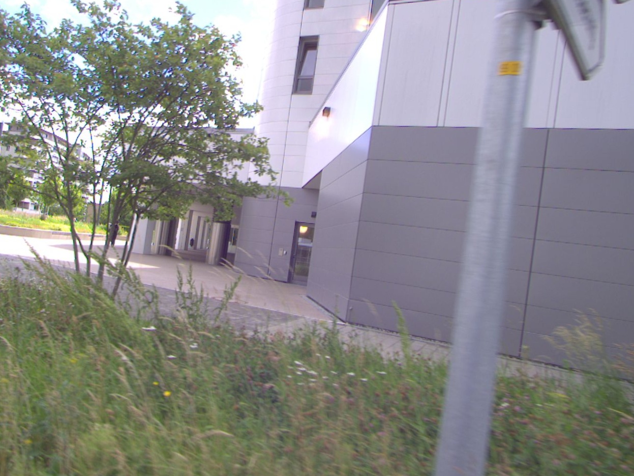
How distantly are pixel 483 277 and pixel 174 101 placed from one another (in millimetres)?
4624

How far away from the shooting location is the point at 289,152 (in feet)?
64.5

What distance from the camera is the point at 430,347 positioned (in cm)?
829

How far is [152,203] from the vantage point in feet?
21.6

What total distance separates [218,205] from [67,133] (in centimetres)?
187

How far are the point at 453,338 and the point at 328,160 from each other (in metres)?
6.61

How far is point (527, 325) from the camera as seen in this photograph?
8.32 m

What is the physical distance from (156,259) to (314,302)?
1149cm

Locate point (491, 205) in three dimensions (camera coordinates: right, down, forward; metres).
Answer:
(0.59, -0.11, 1.83)

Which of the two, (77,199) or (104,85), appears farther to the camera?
(77,199)

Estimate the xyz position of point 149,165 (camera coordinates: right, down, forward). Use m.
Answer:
(-1.87, -0.78, 5.41)

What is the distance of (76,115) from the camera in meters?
4.83

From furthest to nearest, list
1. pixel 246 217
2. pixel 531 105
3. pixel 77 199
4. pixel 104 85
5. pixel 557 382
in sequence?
pixel 246 217
pixel 557 382
pixel 77 199
pixel 104 85
pixel 531 105

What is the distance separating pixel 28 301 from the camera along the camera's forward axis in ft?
17.9

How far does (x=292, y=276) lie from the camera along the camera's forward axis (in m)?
19.4

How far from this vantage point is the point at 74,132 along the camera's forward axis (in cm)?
585

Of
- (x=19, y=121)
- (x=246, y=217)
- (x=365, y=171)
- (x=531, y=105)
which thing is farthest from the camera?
(x=246, y=217)

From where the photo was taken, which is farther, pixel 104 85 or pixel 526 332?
pixel 526 332

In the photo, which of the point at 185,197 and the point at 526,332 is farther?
the point at 526,332

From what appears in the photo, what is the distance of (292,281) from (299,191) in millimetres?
3339

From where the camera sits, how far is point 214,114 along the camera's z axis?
5.38 metres

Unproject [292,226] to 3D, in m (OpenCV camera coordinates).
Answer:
(-0.98, -0.44, 19.34)

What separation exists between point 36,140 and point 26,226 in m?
25.6
